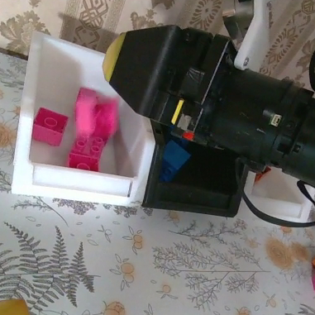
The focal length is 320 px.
The side of the gripper that the white bin located at column 82, row 184 is on is the left.
Looking through the camera, the blue brick located at column 173, row 159 is about 15 inches away.
From the hand's current position, the black bin located at column 194, row 198 is to the right.
Along the gripper's pointing direction, the white bin located at column 82, row 184 lies ahead of the fingertips by 8 inches.
